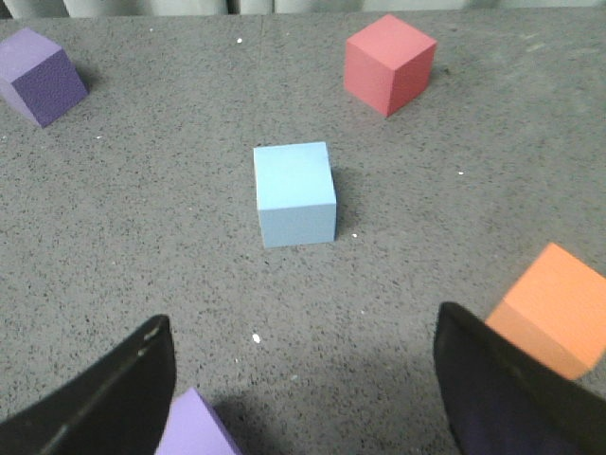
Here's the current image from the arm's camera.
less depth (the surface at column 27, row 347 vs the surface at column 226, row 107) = The surface at column 27, row 347
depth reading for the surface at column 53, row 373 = 34 cm
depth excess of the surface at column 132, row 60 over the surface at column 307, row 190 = 17 cm
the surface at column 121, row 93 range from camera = 50 cm
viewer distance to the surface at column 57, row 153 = 46 cm
